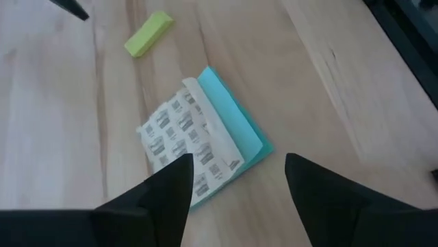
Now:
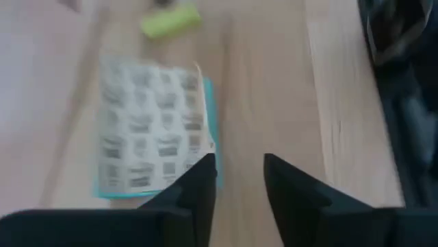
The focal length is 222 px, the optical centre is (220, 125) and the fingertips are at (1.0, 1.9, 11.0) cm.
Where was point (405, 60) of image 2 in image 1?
out of view
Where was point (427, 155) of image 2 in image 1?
out of view
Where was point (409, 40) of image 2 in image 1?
out of view
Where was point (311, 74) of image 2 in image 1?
[288, 18]
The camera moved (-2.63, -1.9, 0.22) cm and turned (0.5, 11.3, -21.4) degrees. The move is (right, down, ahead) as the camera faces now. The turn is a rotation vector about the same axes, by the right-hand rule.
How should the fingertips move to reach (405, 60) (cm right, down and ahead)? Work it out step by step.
Same point in image 1: out of view, so can't triangulate
Estimated depth ≈ 13.9 cm
Right of the camera = (x - centre x) * depth / focal length = (405 - 220) * 13.9 / 222 = 11.6 cm
Down from the camera = (y - centre y) * depth / focal length = (60 - 125) * 13.9 / 222 = -4.1 cm
Offset = (right, down, depth) - fingertips = (11.6, -4.1, 13.9) - (1.0, 1.9, 11.0) = (10.6, -6.0, 2.9) cm
If I closed now, would that point be between the fingertips? no
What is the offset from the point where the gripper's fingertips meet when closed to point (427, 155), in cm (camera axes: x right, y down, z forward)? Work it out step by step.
Same point in image 1: out of view, so can't triangulate
Estimated depth ≈ 13.9 cm
Right of the camera = (x - centre x) * depth / focal length = (427 - 220) * 13.9 / 222 = 13.0 cm
Down from the camera = (y - centre y) * depth / focal length = (155 - 125) * 13.9 / 222 = 1.9 cm
Offset = (right, down, depth) - fingertips = (13.0, 1.9, 13.9) - (1.0, 1.9, 11.0) = (12.0, 0.0, 2.9) cm
If I closed now, would that point be between the fingertips? no
